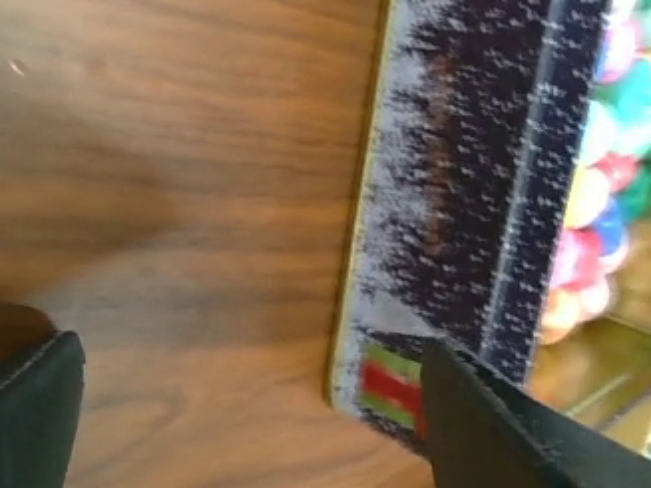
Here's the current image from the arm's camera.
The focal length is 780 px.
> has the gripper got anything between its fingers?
nothing that i can see
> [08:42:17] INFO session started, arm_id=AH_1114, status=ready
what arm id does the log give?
AH_1114
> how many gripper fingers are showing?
there are two gripper fingers showing.
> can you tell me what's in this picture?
a blurry close-up of a brown wood-grain surface with a dark, white-speckled long object on it, a bunch of colorful round things to the right, and dark gripper fingers at the bottom.
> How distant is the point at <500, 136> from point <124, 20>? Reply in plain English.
They're about 8.5 centimeters apart.
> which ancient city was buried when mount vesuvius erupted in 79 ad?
pompeii
